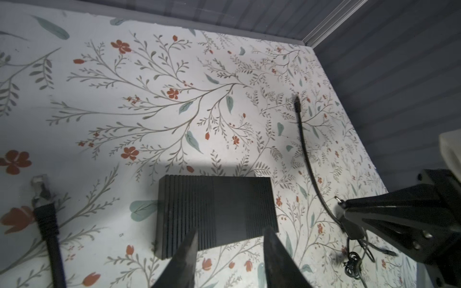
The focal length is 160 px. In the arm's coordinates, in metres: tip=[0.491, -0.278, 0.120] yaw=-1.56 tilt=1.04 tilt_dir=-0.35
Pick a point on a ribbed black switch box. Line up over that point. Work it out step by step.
Ribbed black switch box: pixel (228, 206)
Going straight down, the gripper lands at: (180, 236)
Error right in the picture ≈ 0.041 m
Error up in the picture ≈ 0.027 m
Picture right, in the arm's axes = (cos(yaw), sin(yaw)) = (cos(-1.56), sin(-1.56)) = (0.011, -1.000)
Picture up, in the arm's axes = (-sin(yaw), cos(yaw)) = (1.000, 0.011)
Move = error right · picture right + error up · picture up = 0.041 · (0.011, -1.000) + 0.027 · (1.000, 0.011) = (0.027, -0.041) m
New position = tip + move = (0.491, -0.278) + (0.027, -0.041) = (0.518, -0.319) m
Distance to move = √(0.027² + (-0.041)²) = 0.049 m
Lined up to begin with (within 0.02 m)? 0.049 ≥ 0.02, so no
